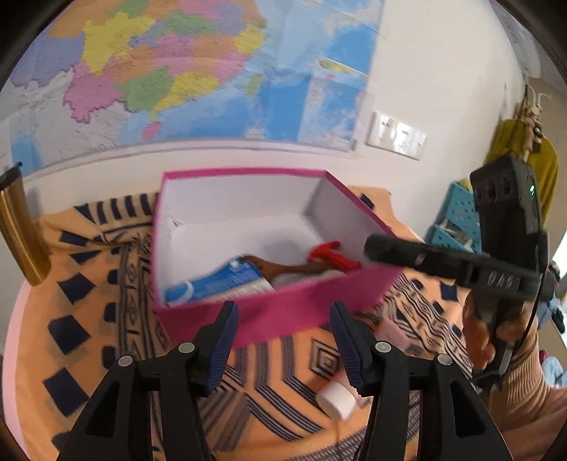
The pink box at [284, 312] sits 20.0 centimetres from the camera.
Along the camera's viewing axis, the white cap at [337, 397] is 16.9 centimetres out.
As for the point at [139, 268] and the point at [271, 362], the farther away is the point at [139, 268].
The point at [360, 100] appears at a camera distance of 37.4 centimetres.
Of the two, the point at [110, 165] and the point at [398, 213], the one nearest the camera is the point at [110, 165].
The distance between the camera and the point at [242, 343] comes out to 22.1 centimetres.
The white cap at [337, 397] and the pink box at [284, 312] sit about 10.2 centimetres from each other.
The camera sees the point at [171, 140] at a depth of 31.5 centimetres.
